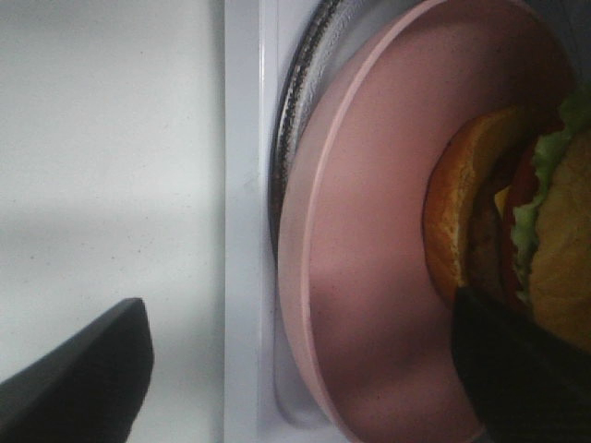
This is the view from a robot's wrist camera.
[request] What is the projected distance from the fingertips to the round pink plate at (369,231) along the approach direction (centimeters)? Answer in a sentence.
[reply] The forward offset of the round pink plate at (369,231) from the gripper's fingertips along the tool axis is 8.6 cm.
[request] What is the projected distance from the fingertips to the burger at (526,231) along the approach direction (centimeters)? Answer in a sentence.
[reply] The forward offset of the burger at (526,231) from the gripper's fingertips along the tool axis is 5.8 cm.
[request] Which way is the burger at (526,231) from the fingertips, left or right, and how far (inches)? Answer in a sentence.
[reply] Lining my fingers up with the burger at (526,231) takes a sideways move of 3.5 in right.
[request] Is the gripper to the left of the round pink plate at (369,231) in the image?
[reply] yes
